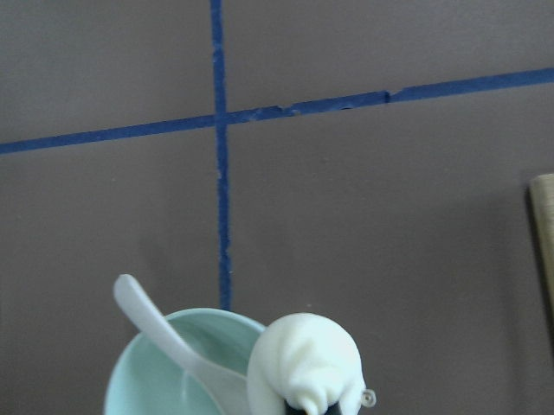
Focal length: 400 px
In this image, the depth of the point at (66, 375) is roughly 33 cm.
Along the camera's viewing axis, the point at (67, 328) is 33 cm out.
Taking depth into account, the point at (382, 76) and the point at (67, 328) are 32 cm apart.
Of the pair the point at (149, 258) and the point at (420, 154), the one farther out is the point at (149, 258).
